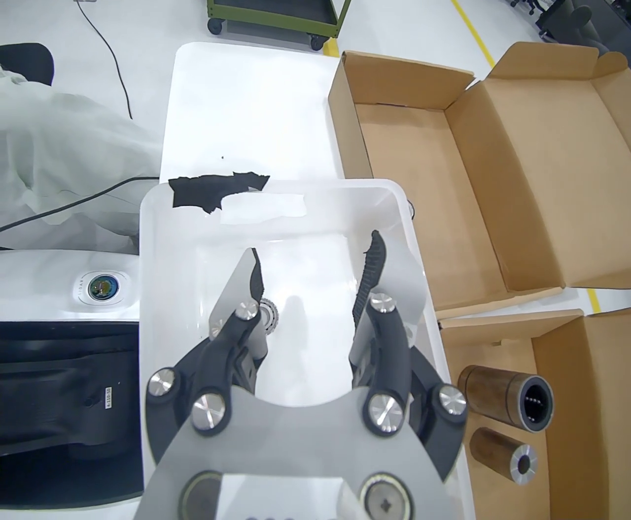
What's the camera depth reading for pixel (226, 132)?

29cm.

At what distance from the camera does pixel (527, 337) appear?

27cm.

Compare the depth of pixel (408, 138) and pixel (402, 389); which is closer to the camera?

Pixel (402, 389).

